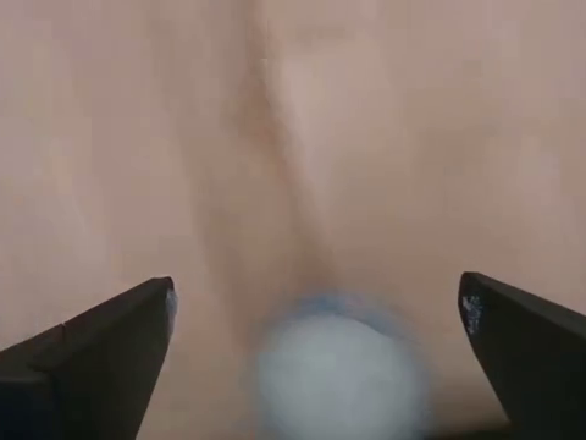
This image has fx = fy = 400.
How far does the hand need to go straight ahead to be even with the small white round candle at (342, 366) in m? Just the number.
0.039
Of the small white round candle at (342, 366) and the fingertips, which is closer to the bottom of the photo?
the small white round candle at (342, 366)
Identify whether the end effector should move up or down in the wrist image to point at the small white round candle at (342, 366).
down
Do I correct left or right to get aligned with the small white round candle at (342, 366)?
right
